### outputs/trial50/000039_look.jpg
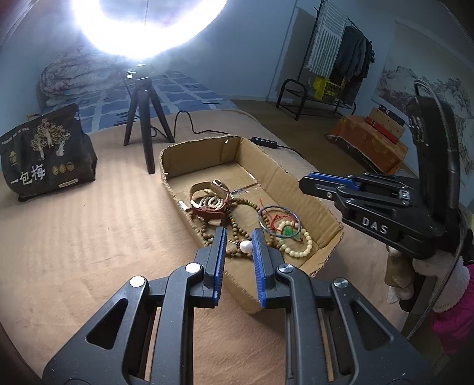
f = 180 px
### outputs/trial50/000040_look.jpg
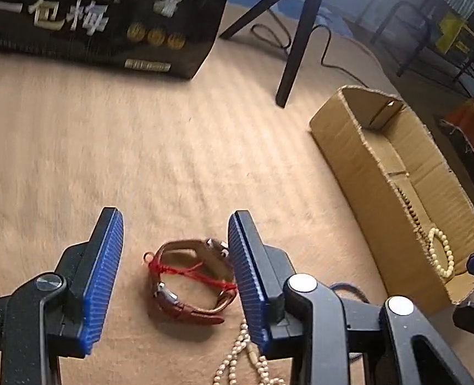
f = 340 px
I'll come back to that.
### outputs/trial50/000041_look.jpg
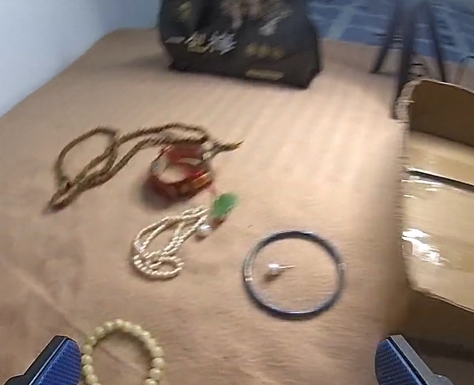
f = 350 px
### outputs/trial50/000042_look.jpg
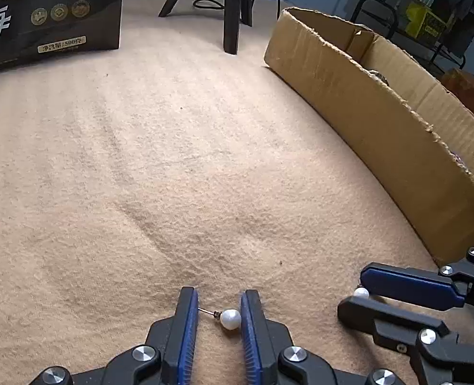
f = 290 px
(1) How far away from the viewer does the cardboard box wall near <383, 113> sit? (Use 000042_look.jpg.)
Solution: 175 mm
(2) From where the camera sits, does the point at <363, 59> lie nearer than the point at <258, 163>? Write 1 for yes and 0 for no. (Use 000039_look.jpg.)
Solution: 0
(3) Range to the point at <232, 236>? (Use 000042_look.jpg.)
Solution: 141 mm
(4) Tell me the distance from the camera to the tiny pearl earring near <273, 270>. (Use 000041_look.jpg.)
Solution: 236 mm
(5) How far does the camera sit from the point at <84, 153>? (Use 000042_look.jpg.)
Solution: 152 mm
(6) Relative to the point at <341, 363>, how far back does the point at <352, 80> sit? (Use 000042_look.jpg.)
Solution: 74 mm
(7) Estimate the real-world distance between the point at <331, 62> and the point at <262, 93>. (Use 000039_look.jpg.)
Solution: 922 mm
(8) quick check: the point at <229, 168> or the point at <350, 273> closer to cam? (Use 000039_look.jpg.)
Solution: the point at <350, 273>
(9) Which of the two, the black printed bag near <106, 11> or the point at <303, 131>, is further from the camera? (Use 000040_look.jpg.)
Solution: the point at <303, 131>
